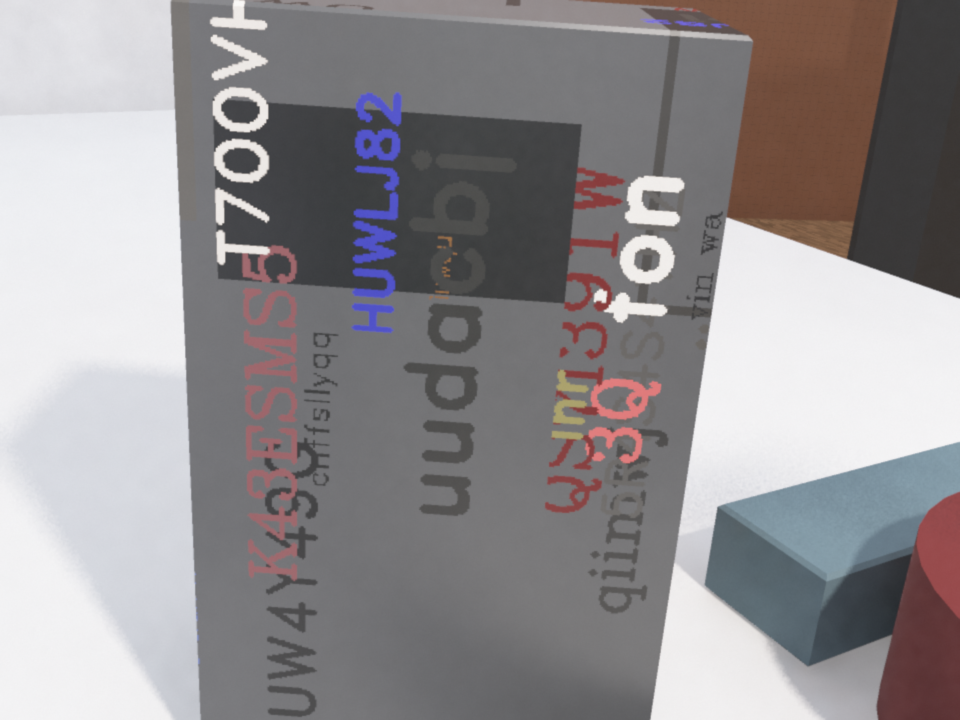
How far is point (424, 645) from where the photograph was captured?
9.03 inches

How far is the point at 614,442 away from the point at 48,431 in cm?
25.4

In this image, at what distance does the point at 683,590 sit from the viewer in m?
0.320

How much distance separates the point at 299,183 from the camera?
193 mm

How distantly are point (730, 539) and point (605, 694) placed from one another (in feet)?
0.295

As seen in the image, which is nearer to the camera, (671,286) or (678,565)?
(671,286)

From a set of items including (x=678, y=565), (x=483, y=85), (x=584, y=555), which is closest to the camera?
(x=483, y=85)

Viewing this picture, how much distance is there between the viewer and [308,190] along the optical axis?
19.4cm

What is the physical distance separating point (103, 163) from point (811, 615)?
64.7cm

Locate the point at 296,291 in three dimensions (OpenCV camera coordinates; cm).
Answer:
(-3.4, -1.3, 20.1)

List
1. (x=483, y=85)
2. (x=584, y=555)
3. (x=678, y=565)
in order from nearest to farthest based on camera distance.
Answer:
(x=483, y=85) → (x=584, y=555) → (x=678, y=565)

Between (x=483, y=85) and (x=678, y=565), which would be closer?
(x=483, y=85)

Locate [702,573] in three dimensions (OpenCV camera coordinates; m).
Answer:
(0.067, 0.065, 0.329)

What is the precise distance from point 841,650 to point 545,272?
0.522ft

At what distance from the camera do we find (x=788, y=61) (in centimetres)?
351.0

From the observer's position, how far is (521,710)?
0.235m

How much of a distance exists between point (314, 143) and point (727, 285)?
0.444 meters

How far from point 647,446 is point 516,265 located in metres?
0.044

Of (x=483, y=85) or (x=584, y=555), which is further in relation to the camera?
(x=584, y=555)

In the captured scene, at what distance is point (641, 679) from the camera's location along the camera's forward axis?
0.757ft

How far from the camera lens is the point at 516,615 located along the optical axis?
22.6 centimetres

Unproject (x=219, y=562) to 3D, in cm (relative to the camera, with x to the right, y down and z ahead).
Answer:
(-5.4, 4.2, 22.4)

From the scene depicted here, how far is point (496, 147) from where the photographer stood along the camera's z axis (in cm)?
19.0
